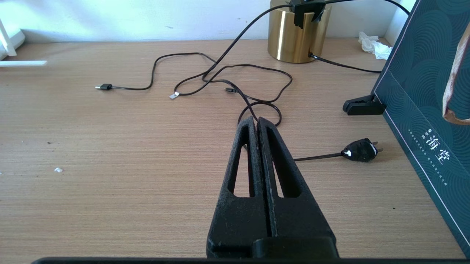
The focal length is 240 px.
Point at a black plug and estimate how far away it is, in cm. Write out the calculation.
Pixel: (361, 151)
Endpoints: (344, 157), (375, 146)
Span in pixels = sqrt((375 - 344)**2 + (157 - 146)**2) = 33 px
True span ~ 4.5 cm
Depth = focal length * true span / span in pixels = 240 * 4.5 / 33 = 32.7 cm
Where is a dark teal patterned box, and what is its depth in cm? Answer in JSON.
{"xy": [421, 88], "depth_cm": 30.5}
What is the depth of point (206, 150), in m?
0.344
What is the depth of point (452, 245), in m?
0.254
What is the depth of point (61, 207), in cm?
28.7
